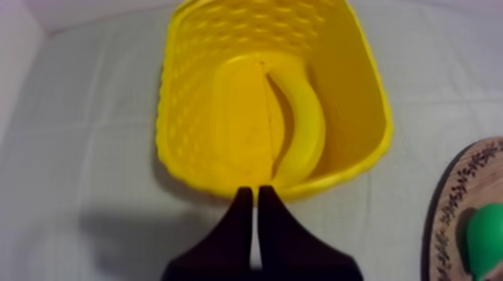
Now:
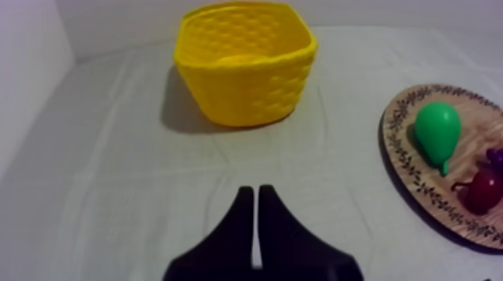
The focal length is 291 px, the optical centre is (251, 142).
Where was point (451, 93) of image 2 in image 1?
out of view
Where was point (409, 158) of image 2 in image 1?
[449, 266]
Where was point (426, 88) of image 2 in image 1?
[492, 145]
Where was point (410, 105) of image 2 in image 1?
[471, 175]
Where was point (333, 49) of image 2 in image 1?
[387, 44]
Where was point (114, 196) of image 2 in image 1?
out of view
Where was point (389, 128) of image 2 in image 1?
[441, 219]
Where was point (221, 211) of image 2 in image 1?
out of view
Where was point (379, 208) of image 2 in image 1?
out of view
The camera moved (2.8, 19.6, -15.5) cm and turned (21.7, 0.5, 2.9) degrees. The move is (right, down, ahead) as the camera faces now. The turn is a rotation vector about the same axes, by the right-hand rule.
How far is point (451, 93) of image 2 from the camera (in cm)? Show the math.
Same point in image 1: out of view, so can't triangulate
Depth by eye ≈ 43.9 cm
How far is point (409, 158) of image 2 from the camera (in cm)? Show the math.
Same point in image 1: (449, 266)
Lens distortion: too large to triangulate
Depth by eye ≈ 34.4 cm
